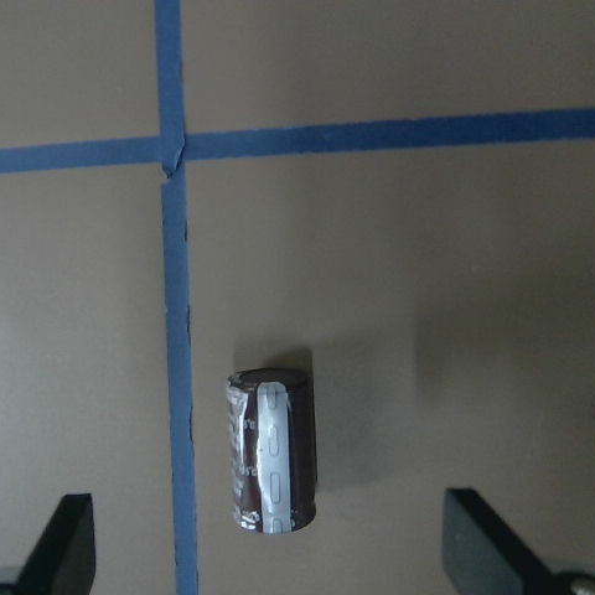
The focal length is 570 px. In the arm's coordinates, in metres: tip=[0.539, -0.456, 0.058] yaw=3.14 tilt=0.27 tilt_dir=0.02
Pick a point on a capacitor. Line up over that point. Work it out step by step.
Capacitor: at (274, 453)
Going straight down, the gripper lands at: (282, 461)
Gap right in the picture ≈ -0.003 m
Gap up in the picture ≈ 0.002 m
Picture right, in the arm's axes = (cos(yaw), sin(yaw)) = (cos(3.14), sin(3.14)) = (-1.000, 0.002)
Picture up, in the arm's axes = (-sin(yaw), cos(yaw)) = (-0.002, -1.000)
Move = gap right * picture right + gap up * picture up = -0.003 * (-1.000, 0.002) + 0.002 * (-0.002, -1.000) = (0.003, -0.002) m
Goal = tip + move = (0.539, -0.456) + (0.003, -0.002) = (0.542, -0.458) m
Length of the move = sqrt(0.003^2 + (-0.002)^2) = 0.004 m
Lined up already (within 0.02 m)? 0.004 < 0.02, so yes
